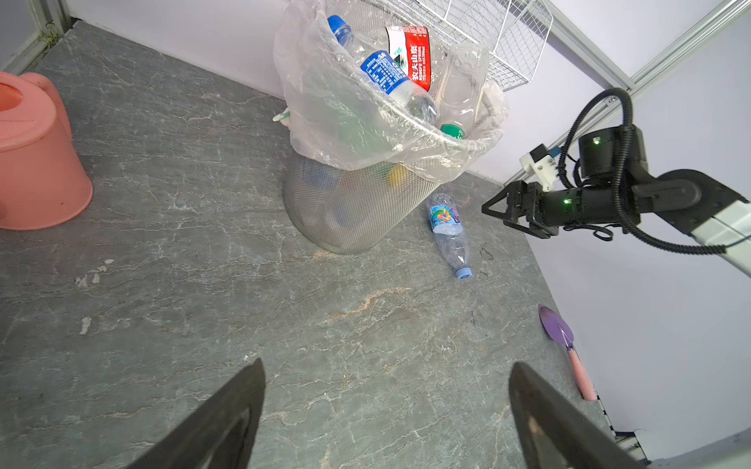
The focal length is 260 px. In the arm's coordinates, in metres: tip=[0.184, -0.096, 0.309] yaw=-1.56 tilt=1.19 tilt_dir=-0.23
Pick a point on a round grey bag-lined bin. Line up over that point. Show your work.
Round grey bag-lined bin: pixel (345, 207)
Spot straight below the gripper: (249, 427)
Gap right in the image ≈ 0.046 m
Gap up in the image ≈ 0.237 m
Image right, in the arm's axes = (cos(yaw), sin(yaw)) = (cos(-1.56), sin(-1.56)) = (0.011, -1.000)
Image up, in the arm's axes = (-sin(yaw), cos(yaw)) = (1.000, 0.011)
Move = gap right × image right + gap up × image up = 0.046 × (0.011, -1.000) + 0.237 × (1.000, 0.011) = (0.238, -0.043) m
Goal = tip + move = (0.184, -0.096) + (0.238, -0.043) = (0.422, -0.139) m
Length of the move = √(0.238² + (-0.043)²) = 0.242 m
Already lined up (within 0.02 m)? 0.242 ≥ 0.02, so no
